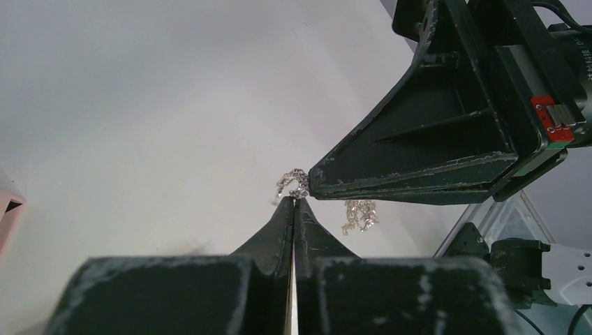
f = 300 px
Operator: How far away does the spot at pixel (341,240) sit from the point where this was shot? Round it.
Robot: approx. 43 centimetres
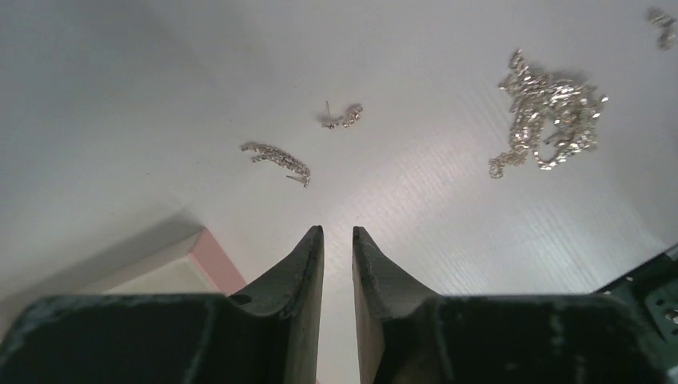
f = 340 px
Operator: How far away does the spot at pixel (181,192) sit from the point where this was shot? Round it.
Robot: approx. 22 centimetres
